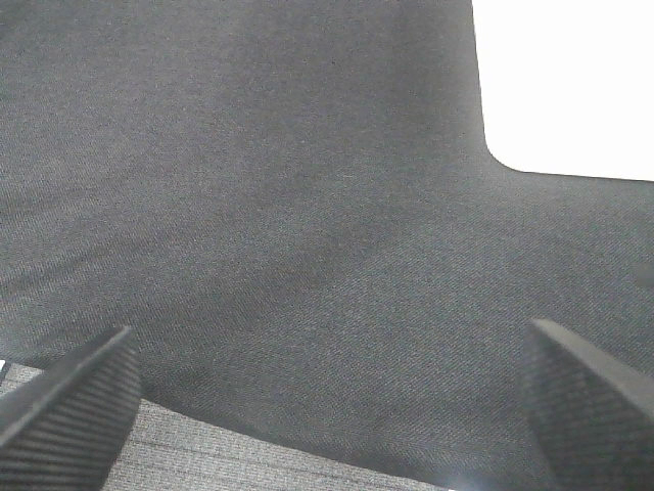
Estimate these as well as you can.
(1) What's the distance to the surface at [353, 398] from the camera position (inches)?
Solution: I'd estimate 13 inches.
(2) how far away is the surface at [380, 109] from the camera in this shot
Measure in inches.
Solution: I'd estimate 18 inches.
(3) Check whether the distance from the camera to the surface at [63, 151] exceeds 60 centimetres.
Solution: Nope.
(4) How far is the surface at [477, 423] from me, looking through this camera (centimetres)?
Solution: 32 centimetres from the camera.
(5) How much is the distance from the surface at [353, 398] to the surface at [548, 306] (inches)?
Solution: approx 6 inches
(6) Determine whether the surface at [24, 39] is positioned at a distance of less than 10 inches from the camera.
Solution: Nope.
